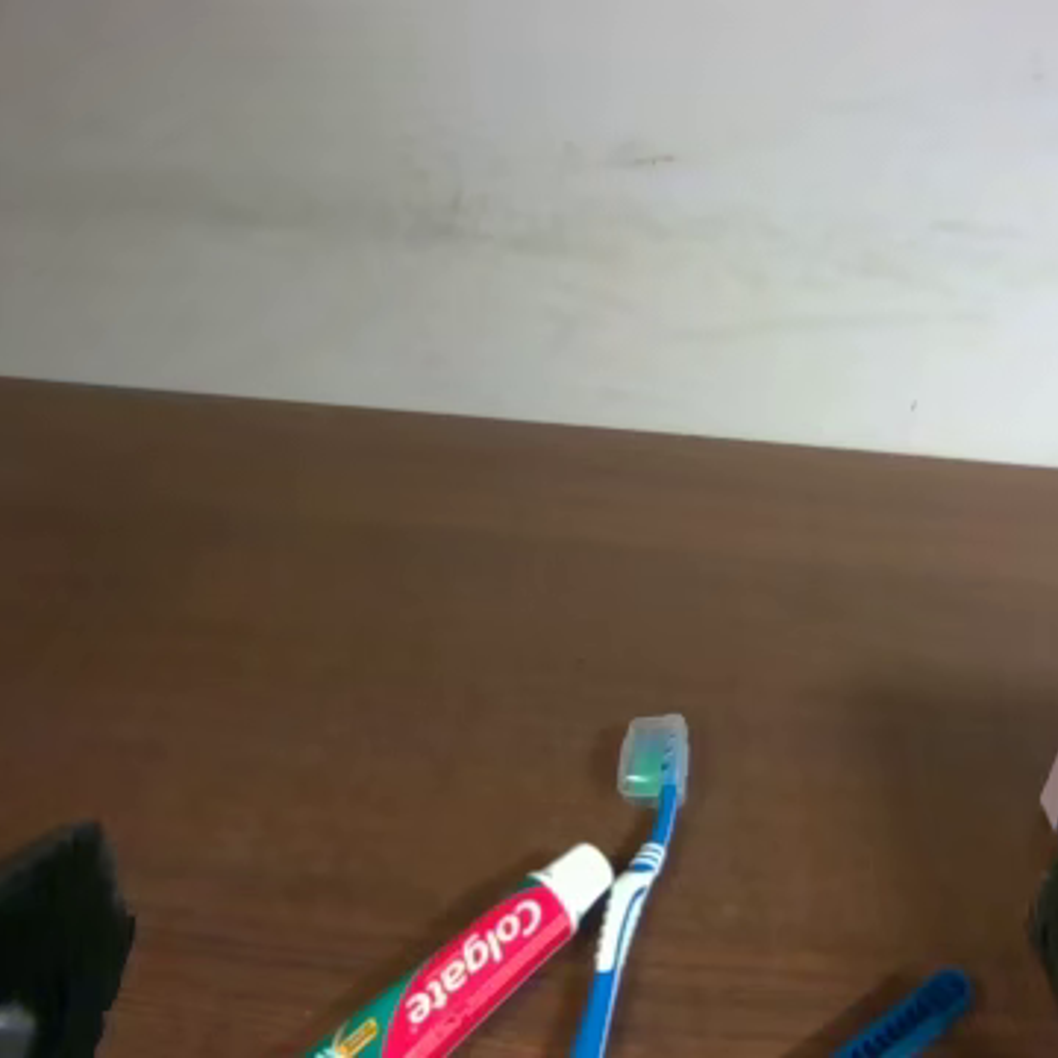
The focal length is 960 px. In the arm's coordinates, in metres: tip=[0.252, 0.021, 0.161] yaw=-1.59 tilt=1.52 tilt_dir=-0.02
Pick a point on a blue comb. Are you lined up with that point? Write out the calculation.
Blue comb: pixel (936, 1015)
Where the gripper would land if it went straight down: below the image
Offset right in the image ≈ 0.106 m
Offset up in the image ≈ 0.100 m
Image right, in the arm's axes = (cos(yaw), sin(yaw)) = (cos(-1.59), sin(-1.59)) = (-0.019, -1.000)
Image up, in the arm's axes = (-sin(yaw), cos(yaw)) = (1.000, -0.019)
Move = offset right * image right + offset up * image up = 0.106 * (-0.019, -1.000) + 0.100 * (1.000, -0.019) = (0.098, -0.108) m
Target = tip + move = (0.252, 0.021) + (0.098, -0.108) = (0.350, -0.087) m
Length of the move = sqrt(0.098^2 + (-0.108)^2) = 0.146 m
Lined up (within 0.02 m)? 0.146 >= 0.02, so no
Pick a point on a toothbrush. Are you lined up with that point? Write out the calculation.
Toothbrush: pixel (656, 747)
Where the gripper would land if it went straight down: below the image
Offset right in the image ≈ 0.032 m
Offset up in the image ≈ 0.199 m
Image right, in the arm's axes = (cos(yaw), sin(yaw)) = (cos(-1.59), sin(-1.59)) = (-0.019, -1.000)
Image up, in the arm's axes = (-sin(yaw), cos(yaw)) = (1.000, -0.019)
Move = offset right * image right + offset up * image up = 0.032 * (-0.019, -1.000) + 0.199 * (1.000, -0.019) = (0.198, -0.036) m
Target = tip + move = (0.252, 0.021) + (0.198, -0.036) = (0.450, -0.015) m
Length of the move = sqrt(0.198^2 + (-0.036)^2) = 0.201 m
Lined up (within 0.02 m)? 0.201 >= 0.02, so no
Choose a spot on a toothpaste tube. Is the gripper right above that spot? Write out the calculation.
Toothpaste tube: pixel (427, 1012)
Where the gripper would land if it went straight down: below the image
Offset right in the image ≈ -0.034 m
Offset up in the image ≈ 0.088 m
Image right, in the arm's axes = (cos(yaw), sin(yaw)) = (cos(-1.59), sin(-1.59)) = (-0.019, -1.000)
Image up, in the arm's axes = (-sin(yaw), cos(yaw)) = (1.000, -0.019)
Move = offset right * image right + offset up * image up = -0.034 * (-0.019, -1.000) + 0.088 * (1.000, -0.019) = (0.089, 0.032) m
Target = tip + move = (0.252, 0.021) + (0.089, 0.032) = (0.341, 0.053) m
Length of the move = sqrt(0.089^2 + 0.032^2) = 0.095 m
Lined up (within 0.02 m)? 0.095 >= 0.02, so no
